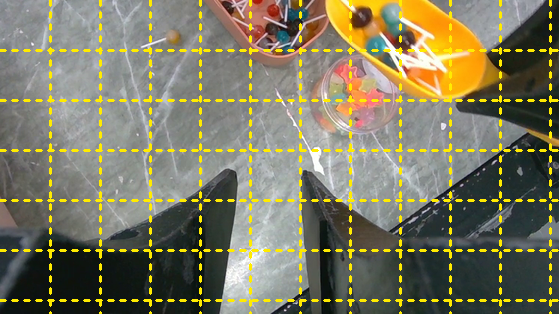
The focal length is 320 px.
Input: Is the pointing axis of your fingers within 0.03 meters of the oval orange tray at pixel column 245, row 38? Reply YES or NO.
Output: NO
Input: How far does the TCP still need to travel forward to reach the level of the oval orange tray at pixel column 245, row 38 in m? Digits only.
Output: 0.206
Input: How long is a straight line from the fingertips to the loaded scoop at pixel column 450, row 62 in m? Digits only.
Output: 0.170
